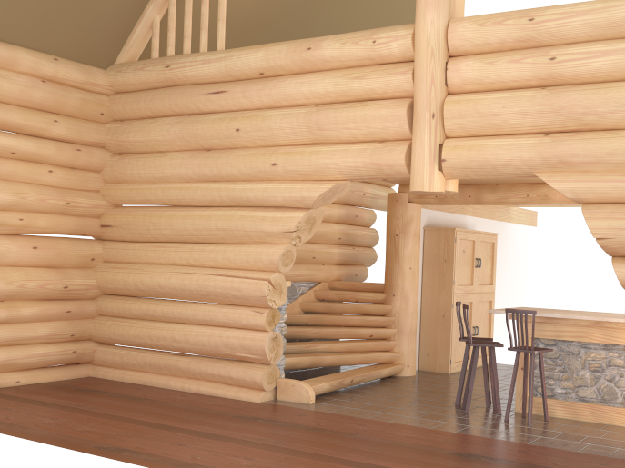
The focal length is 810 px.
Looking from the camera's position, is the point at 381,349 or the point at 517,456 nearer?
the point at 517,456

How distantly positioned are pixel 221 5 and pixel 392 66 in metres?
2.89

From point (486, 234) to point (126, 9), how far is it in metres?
6.95

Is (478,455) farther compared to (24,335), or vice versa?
(24,335)

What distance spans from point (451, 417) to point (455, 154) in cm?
310

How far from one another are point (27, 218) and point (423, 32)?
5716mm

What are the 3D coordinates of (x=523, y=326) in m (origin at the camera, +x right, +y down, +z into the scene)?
(2.61, 1.15, 9.80)

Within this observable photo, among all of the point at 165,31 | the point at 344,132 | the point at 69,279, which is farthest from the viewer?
the point at 165,31

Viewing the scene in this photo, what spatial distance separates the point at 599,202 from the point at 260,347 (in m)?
4.42

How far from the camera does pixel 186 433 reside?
26.8ft

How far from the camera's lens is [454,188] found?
30.0 feet

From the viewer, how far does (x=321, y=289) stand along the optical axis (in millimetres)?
13280

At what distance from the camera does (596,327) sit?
928 centimetres

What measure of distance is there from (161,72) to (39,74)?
5.09 ft

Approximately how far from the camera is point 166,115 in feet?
37.4

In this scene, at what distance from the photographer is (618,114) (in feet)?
25.2

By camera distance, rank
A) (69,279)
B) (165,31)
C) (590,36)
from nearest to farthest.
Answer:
(590,36) → (69,279) → (165,31)

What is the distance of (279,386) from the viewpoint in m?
10.2

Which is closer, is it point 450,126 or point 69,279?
point 450,126

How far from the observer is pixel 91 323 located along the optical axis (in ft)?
38.5

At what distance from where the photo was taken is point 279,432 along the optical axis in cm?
831

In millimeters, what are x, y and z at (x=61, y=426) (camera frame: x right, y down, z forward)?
(-2553, 1970, 8336)

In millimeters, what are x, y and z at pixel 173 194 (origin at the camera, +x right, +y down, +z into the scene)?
(-1865, -520, 11066)
